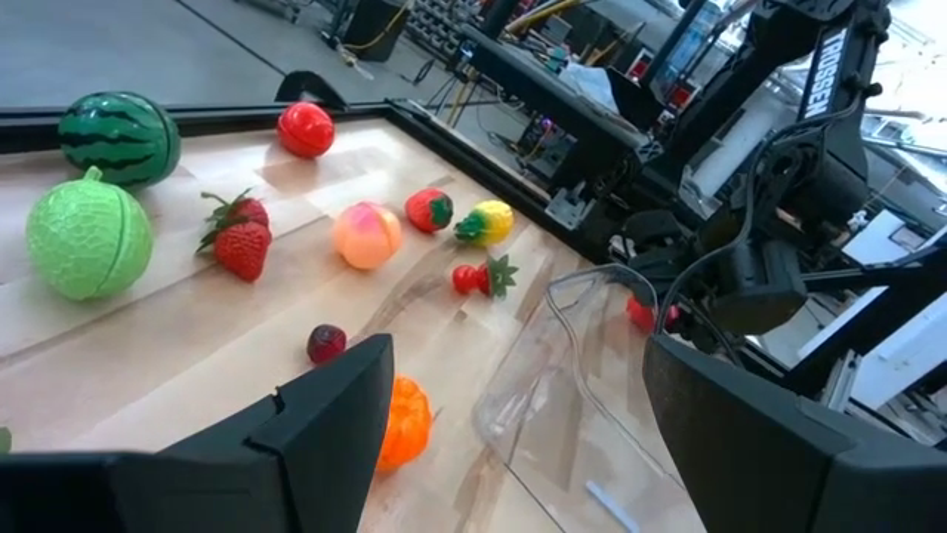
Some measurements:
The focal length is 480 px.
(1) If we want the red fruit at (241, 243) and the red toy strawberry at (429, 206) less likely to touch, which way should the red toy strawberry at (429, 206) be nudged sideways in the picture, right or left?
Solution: right
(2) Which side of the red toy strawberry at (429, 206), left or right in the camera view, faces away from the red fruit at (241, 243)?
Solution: right
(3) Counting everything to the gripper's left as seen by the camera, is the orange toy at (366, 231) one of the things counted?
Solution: yes
